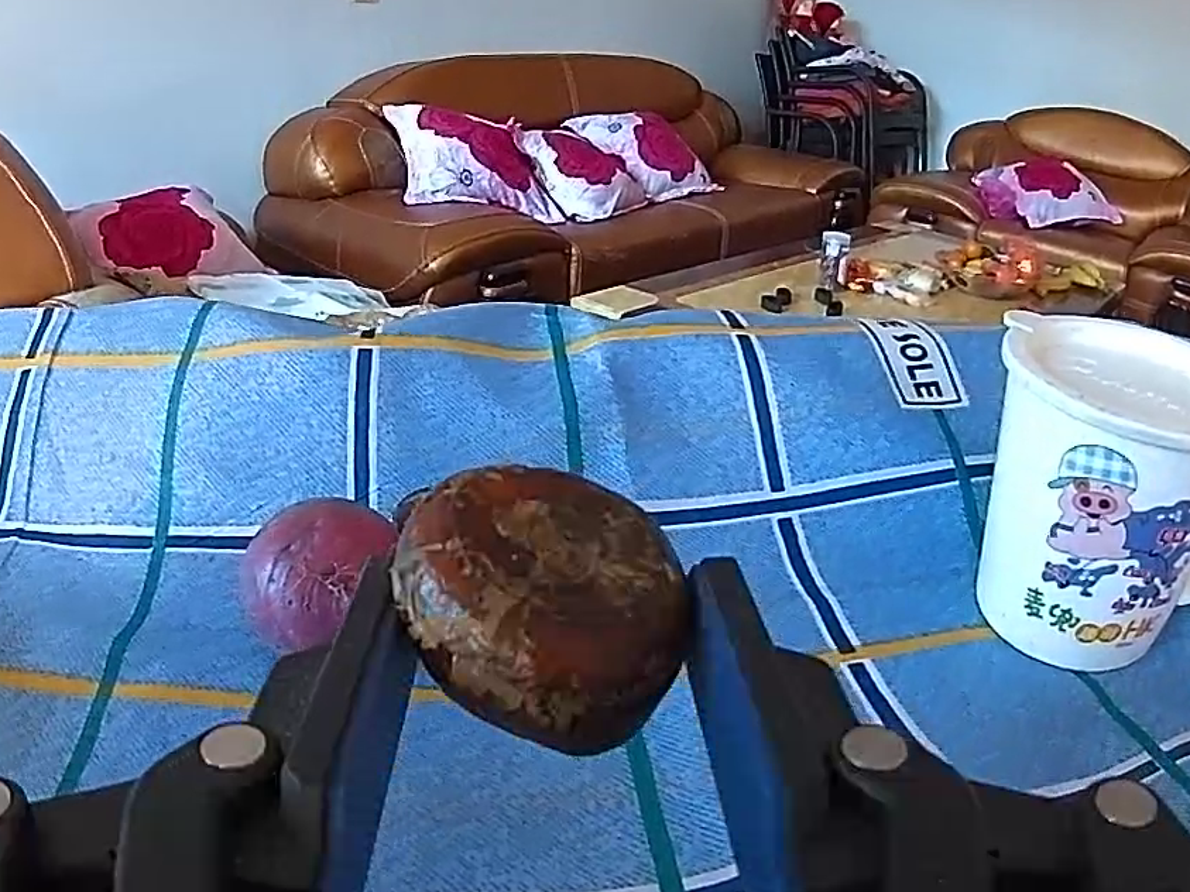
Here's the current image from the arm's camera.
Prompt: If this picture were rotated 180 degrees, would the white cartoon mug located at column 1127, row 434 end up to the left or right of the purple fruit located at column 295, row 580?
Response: left

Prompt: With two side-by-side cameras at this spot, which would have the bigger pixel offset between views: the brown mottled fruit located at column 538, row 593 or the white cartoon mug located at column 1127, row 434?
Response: the brown mottled fruit

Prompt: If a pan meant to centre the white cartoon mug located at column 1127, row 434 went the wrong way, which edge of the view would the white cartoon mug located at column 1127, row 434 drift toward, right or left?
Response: right

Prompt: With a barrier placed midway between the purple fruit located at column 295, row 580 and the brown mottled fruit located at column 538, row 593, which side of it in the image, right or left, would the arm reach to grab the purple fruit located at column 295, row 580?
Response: left

